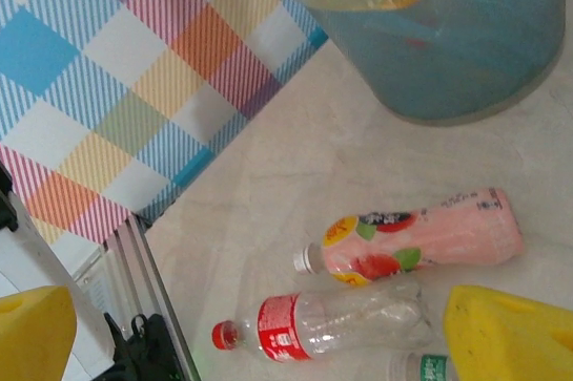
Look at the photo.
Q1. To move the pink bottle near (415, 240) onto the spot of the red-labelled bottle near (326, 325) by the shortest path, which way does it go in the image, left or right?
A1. Left.

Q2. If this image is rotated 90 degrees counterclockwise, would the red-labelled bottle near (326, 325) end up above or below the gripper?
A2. Above.

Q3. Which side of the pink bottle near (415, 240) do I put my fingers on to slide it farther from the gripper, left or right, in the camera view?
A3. Left.

